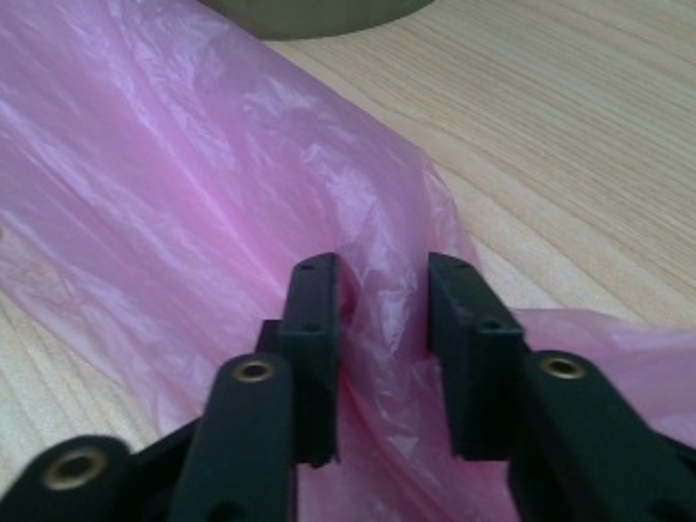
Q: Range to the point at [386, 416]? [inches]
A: 3.3
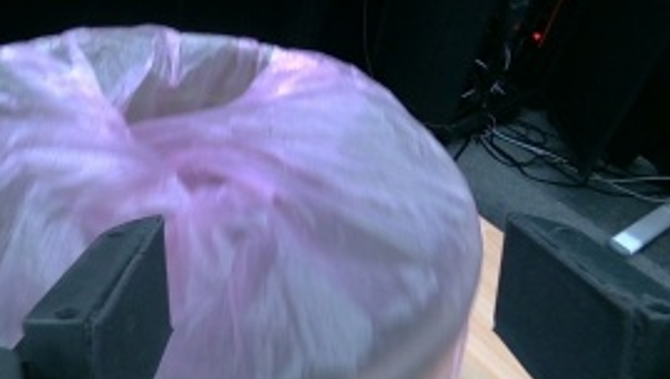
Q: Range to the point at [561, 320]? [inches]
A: 3.4
